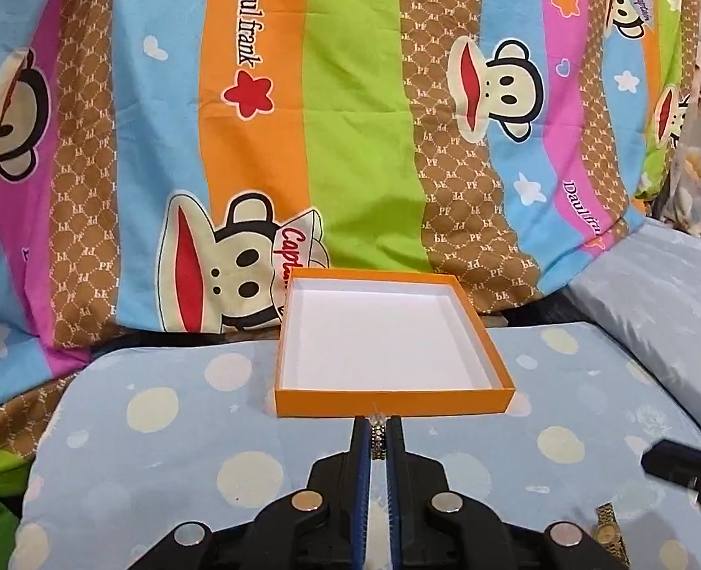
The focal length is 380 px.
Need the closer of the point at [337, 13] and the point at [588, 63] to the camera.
the point at [337, 13]
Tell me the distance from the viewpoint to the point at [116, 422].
27.2 centimetres
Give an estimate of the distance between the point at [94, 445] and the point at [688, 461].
41.0 centimetres
